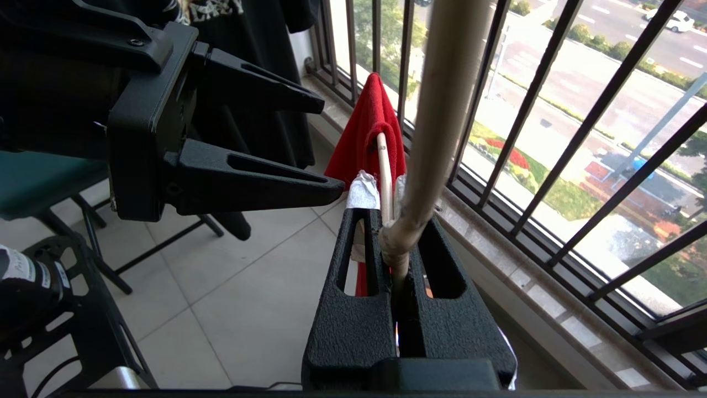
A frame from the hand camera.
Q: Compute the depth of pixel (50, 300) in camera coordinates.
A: 16.9 inches
